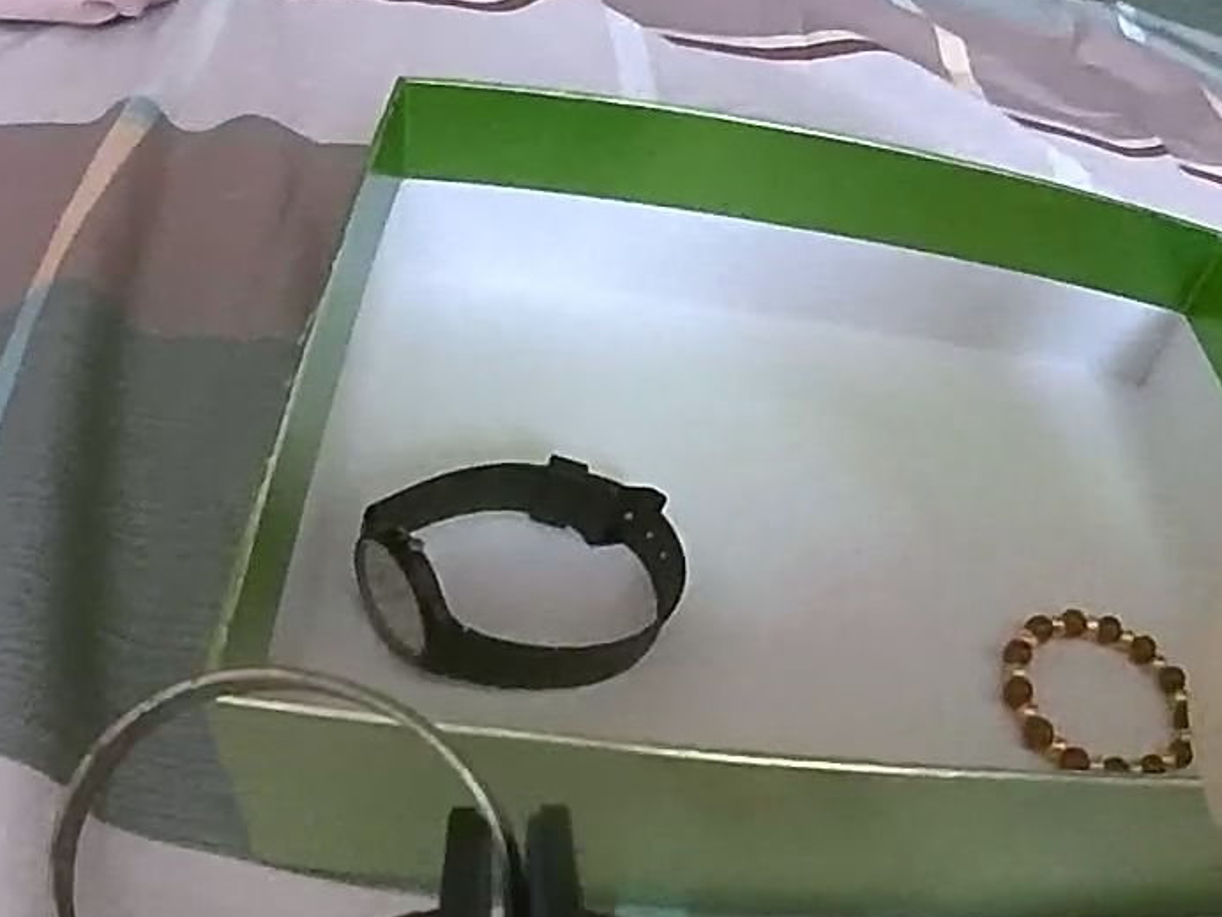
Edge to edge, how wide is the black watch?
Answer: Roughly 8.1 cm
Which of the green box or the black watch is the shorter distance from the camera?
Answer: The green box
